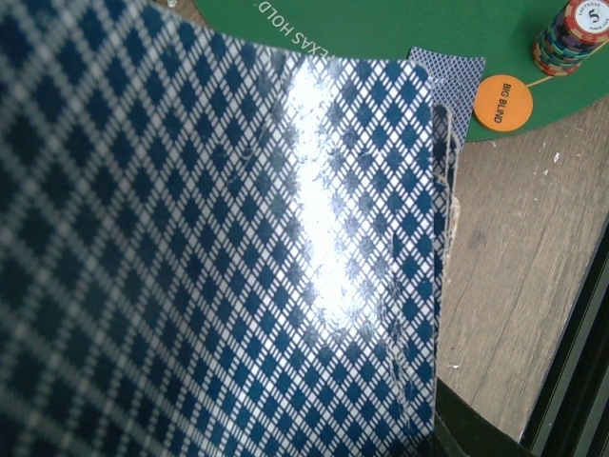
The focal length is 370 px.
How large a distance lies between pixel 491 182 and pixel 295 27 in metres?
0.211

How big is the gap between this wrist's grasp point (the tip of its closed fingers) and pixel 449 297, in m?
0.229

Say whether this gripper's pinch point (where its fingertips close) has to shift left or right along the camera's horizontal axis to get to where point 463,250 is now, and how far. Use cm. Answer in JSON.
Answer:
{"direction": "right", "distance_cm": 12.4}

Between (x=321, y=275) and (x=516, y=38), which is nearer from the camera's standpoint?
(x=321, y=275)

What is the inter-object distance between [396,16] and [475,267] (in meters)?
0.222

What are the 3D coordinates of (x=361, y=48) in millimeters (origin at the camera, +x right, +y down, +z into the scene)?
(45, -156, 316)

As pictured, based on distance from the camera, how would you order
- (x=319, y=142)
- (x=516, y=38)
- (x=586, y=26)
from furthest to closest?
(x=516, y=38) > (x=586, y=26) > (x=319, y=142)

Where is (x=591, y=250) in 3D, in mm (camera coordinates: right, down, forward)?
(227, 15, 295)

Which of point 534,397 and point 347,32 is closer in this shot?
point 534,397

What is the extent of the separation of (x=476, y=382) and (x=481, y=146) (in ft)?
0.620

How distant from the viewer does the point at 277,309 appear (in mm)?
52

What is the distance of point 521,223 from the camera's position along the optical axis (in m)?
0.299

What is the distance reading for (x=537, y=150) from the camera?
0.304 metres

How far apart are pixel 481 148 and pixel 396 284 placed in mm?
295

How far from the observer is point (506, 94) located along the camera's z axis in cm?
30.4

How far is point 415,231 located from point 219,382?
0.034 metres

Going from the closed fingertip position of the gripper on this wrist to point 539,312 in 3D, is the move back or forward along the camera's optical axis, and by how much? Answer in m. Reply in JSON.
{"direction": "forward", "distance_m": 0.196}

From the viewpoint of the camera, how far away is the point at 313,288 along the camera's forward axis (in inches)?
2.07

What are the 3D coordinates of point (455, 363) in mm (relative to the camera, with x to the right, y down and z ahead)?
(115, 102, 289)

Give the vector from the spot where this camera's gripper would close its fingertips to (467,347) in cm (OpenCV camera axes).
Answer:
(12.4, 5.5, 19.5)

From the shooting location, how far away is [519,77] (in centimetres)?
30.8

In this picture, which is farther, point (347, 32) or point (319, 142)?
point (347, 32)

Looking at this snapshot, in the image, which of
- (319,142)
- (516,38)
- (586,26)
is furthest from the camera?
(516,38)

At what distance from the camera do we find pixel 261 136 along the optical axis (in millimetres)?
51

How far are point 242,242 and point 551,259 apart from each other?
1.044 feet

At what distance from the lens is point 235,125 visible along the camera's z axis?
50mm

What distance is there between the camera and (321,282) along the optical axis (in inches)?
2.08
